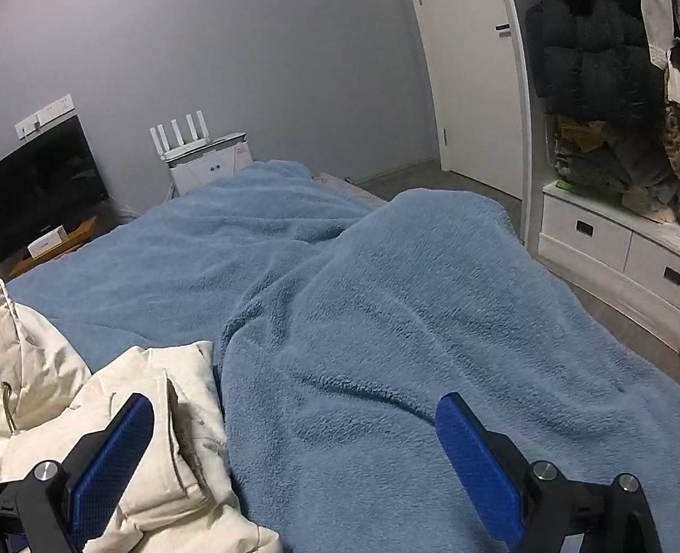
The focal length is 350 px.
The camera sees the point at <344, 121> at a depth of 180.9cm.
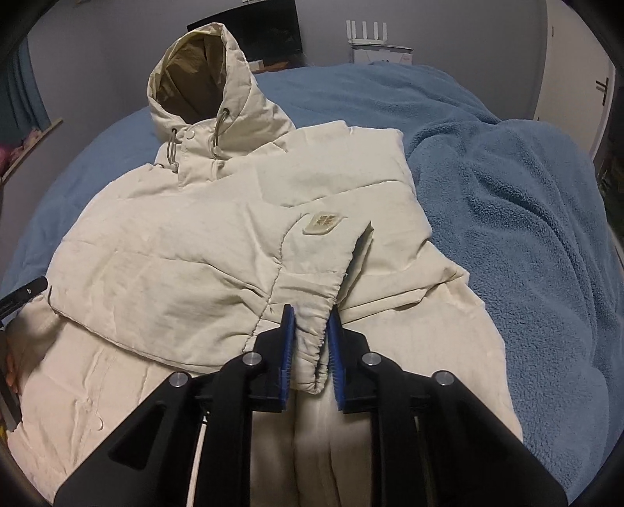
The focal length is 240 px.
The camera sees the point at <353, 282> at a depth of 14.0cm.
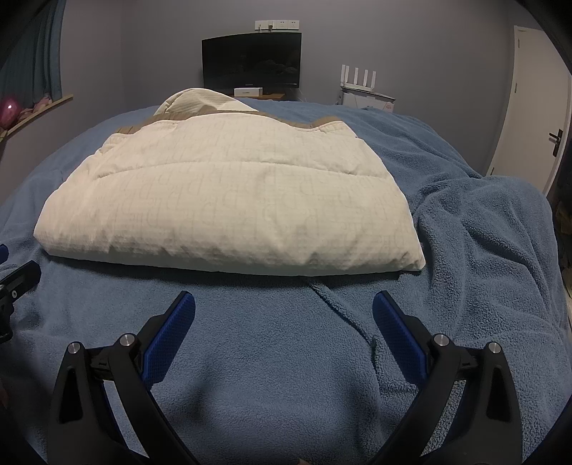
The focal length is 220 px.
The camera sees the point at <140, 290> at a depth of 20.4cm.
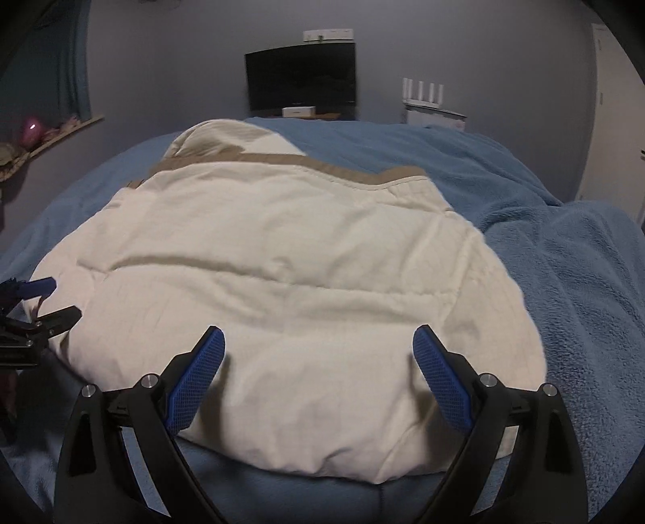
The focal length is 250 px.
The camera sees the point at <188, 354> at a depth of 8.3cm.
